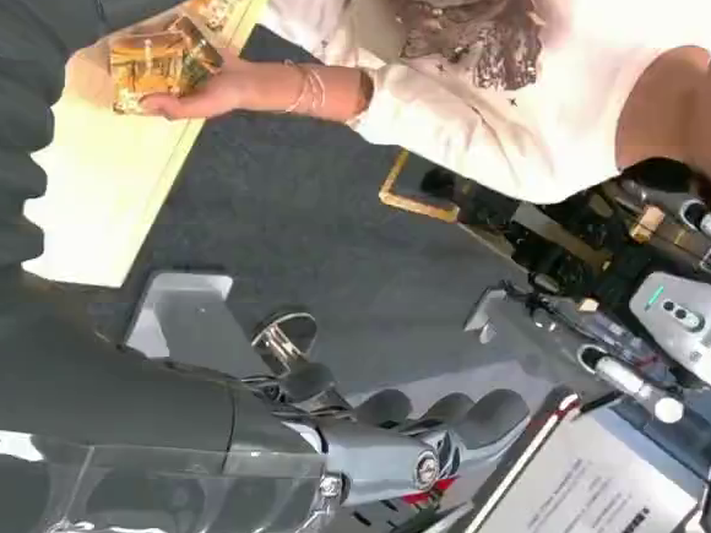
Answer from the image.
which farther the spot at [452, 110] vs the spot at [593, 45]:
The spot at [452, 110]
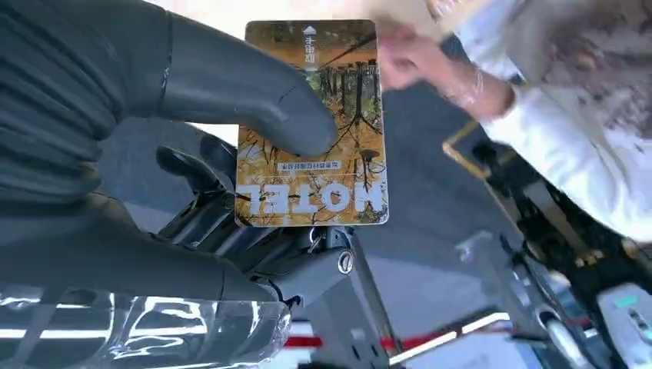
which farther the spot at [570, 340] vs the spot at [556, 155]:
The spot at [570, 340]
